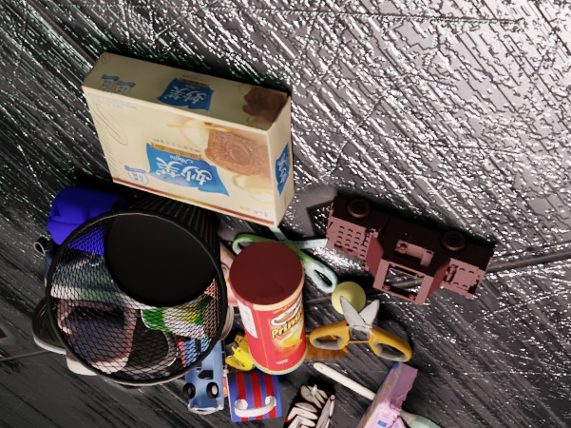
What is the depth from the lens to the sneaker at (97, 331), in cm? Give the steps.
Edges: (32, 325), (176, 352)
Actual span across the line of sight ≈ 23.4 cm
Span in pixels = √((176 − 32)² + (352 − 325)²) = 147 px
Focal length ≈ 870 px
Distance = focal length × actual span / span in pixels = 870 × 23.4 / 147 = 138.5 cm
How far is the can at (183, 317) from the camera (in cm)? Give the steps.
Edges: (150, 329), (232, 306)
Actual span across the line of sight ≈ 11.9 cm
Span in pixels = √((232 − 150)² + (329 − 306)²) = 85 px
Distance = focal length × actual span / span in pixels = 870 × 11.9 / 85 = 121.8 cm
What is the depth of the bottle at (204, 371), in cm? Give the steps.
Edges: (221, 341), (220, 404)
Actual span across the line of sight ≈ 9.8 cm
Span in pixels = √((221 − 220)² + (404 − 341)²) = 63 px
Distance = focal length × actual span / span in pixels = 870 × 9.8 / 63 = 135.3 cm
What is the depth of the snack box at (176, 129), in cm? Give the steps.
Edges: (89, 112), (293, 157)
Actual span across the line of sight ≈ 21.8 cm
Span in pixels = √((293 − 89)² + (157 − 112)²) = 209 px
Distance = focal length × actual span / span in pixels = 870 × 21.8 / 209 = 90.7 cm
